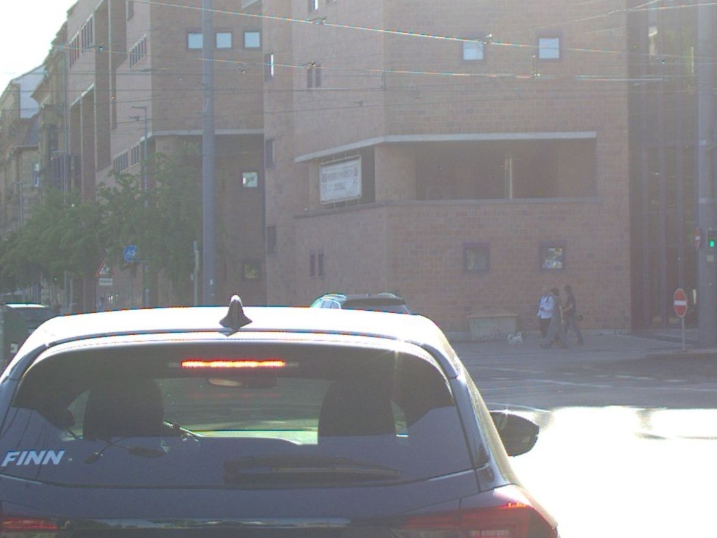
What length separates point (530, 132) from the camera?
74.6m

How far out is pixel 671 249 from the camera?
75.0 meters

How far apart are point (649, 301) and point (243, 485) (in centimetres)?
6973

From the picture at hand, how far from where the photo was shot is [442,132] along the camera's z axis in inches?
2943

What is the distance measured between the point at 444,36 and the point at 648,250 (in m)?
9.32

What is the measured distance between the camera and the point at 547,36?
7464cm

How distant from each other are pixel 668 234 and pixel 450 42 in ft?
30.3

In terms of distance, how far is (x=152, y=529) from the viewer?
5.33 m

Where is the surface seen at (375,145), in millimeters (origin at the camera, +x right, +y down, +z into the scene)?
(561, -4101, 78331)

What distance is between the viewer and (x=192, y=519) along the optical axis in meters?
5.33

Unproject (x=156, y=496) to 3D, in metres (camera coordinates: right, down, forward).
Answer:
(-0.47, 0.52, 5.41)

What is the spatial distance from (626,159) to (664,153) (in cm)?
131

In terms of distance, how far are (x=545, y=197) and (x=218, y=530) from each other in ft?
229

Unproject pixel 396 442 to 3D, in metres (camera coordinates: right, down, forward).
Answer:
(0.09, 0.41, 5.60)

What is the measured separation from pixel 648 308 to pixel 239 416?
6946 centimetres

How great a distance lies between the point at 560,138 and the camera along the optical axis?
76628 mm

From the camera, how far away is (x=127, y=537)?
514cm

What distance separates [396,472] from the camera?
5300 millimetres
